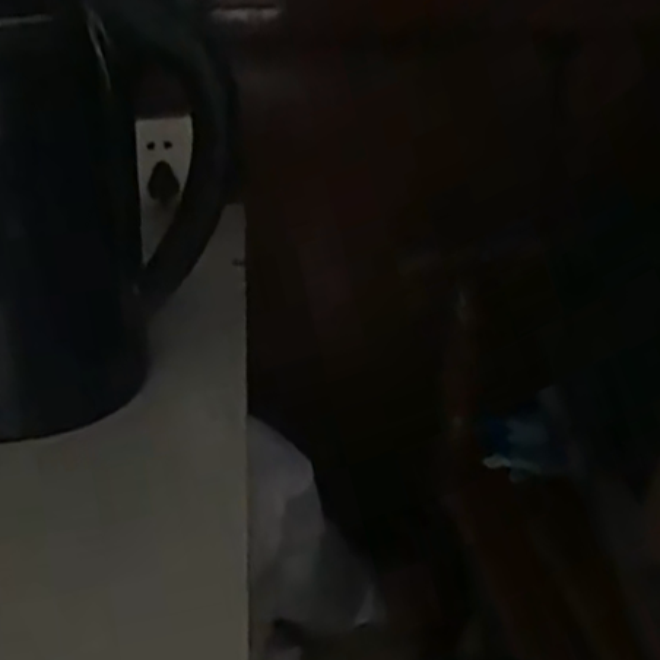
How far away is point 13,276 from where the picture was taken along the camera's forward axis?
0.765 metres

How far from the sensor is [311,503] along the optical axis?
42.70 inches

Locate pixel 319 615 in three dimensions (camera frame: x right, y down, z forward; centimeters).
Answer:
(-1.2, 31.8, 116.4)

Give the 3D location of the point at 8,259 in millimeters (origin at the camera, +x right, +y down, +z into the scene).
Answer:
(-231, -51, 745)

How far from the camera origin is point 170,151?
1.024m

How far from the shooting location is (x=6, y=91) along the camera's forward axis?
0.580 meters

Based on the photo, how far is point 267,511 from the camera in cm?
105.0

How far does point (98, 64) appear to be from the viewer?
0.589 metres

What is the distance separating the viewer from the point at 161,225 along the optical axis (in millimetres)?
1014

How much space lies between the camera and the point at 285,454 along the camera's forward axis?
3.422 feet

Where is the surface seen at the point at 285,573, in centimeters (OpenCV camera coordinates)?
(-4.7, 25.6, 110.0)

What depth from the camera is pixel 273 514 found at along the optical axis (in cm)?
105.7
